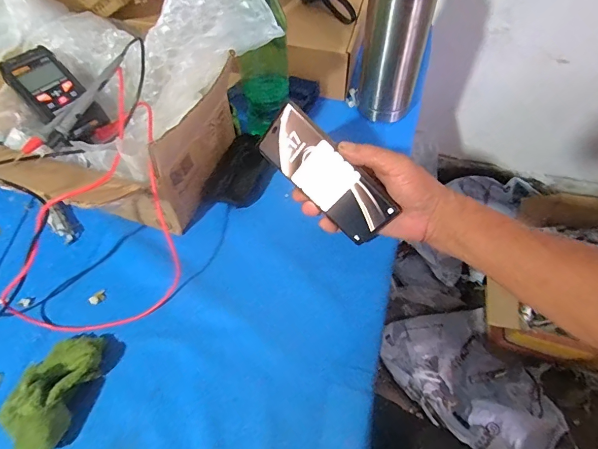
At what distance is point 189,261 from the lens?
1.543 feet

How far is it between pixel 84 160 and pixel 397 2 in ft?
1.287

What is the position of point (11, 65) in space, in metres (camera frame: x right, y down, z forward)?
(-0.314, -0.174, 0.450)

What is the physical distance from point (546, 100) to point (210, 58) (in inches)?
28.34

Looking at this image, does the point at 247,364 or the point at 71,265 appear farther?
the point at 71,265

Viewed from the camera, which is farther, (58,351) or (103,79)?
(103,79)

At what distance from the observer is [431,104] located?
872mm

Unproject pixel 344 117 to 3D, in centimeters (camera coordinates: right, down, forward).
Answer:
(6.7, -15.6, 57.6)

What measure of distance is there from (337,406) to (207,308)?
0.559 feet

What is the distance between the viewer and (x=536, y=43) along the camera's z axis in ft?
2.366

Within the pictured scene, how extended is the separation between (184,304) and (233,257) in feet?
0.246

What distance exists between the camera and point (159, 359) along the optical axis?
413 mm

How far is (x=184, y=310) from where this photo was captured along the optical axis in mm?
439

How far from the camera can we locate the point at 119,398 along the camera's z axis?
39.5cm

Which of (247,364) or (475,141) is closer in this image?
(247,364)

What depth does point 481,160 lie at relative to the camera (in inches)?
37.04

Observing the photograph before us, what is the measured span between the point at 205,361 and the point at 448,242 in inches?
10.91

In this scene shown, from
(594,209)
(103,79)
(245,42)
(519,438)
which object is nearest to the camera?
(245,42)

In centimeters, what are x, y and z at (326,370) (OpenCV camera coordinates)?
(2.8, 14.7, 40.3)

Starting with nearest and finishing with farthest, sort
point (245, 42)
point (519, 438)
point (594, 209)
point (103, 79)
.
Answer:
point (245, 42)
point (103, 79)
point (519, 438)
point (594, 209)

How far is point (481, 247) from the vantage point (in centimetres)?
38.6

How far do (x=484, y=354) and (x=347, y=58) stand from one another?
81.0 cm

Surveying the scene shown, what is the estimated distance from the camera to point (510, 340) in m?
0.877
